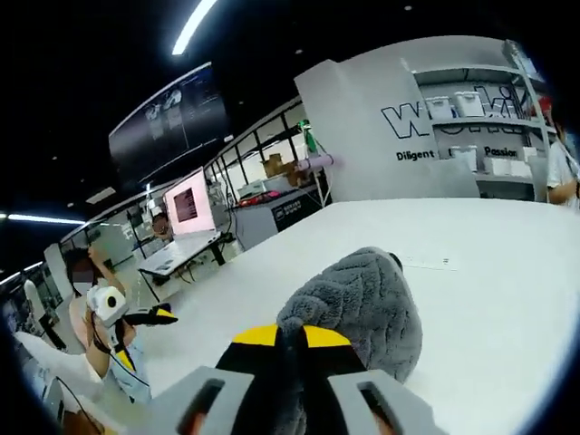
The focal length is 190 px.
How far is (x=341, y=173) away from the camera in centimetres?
258.2

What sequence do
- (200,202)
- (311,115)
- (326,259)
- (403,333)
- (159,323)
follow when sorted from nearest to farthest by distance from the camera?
(403,333)
(159,323)
(326,259)
(200,202)
(311,115)

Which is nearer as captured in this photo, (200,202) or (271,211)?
(200,202)

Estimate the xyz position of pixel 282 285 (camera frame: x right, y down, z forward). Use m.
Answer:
(-0.023, 0.132, 0.470)

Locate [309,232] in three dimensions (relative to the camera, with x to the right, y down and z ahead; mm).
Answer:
(75, -1, 785)

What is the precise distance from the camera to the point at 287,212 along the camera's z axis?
237.2cm

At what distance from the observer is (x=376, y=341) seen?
10.5 centimetres

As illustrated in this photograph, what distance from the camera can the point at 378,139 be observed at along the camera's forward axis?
204.9 cm

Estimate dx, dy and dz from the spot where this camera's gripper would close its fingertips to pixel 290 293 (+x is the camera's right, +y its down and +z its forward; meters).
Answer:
(-0.013, 0.084, 0.298)

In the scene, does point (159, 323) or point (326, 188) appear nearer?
point (159, 323)

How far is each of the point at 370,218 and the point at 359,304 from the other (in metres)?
0.68

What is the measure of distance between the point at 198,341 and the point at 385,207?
0.86 m

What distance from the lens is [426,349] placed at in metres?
0.18

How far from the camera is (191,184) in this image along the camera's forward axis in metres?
0.62

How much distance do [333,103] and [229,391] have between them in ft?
9.54

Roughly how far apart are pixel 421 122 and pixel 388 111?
0.45 meters

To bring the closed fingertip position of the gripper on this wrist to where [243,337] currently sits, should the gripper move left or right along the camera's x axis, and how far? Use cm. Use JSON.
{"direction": "left", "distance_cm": 3.7}

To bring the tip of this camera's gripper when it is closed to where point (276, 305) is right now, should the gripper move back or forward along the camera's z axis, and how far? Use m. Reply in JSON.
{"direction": "forward", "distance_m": 0.266}

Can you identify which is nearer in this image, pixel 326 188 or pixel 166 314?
pixel 166 314

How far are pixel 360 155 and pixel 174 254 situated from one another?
244.5 cm

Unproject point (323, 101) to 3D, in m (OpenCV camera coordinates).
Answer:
(0.457, -1.885, 2.258)

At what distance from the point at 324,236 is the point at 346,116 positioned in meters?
2.27

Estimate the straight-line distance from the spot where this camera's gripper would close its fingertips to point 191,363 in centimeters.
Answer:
31.1

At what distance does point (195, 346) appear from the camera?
31.1 cm

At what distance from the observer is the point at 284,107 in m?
3.23

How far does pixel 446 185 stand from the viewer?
1.01 meters

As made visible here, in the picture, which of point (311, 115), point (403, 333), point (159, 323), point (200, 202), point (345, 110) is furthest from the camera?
point (311, 115)
